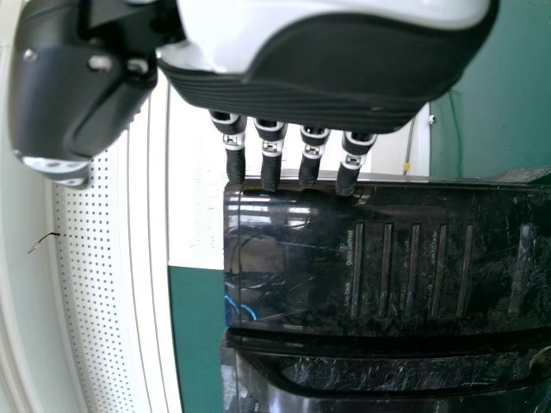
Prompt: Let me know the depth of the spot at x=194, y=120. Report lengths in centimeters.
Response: 66.5 centimeters.

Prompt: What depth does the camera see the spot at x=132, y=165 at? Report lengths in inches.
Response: 26.6 inches.

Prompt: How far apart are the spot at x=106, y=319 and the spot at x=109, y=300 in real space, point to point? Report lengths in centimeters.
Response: 5.7 centimeters.

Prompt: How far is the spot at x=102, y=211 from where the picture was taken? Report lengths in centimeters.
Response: 68.4 centimeters.

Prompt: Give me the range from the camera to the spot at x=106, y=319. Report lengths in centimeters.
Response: 69.7 centimeters.

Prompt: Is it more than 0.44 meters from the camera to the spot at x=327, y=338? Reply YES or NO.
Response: NO.

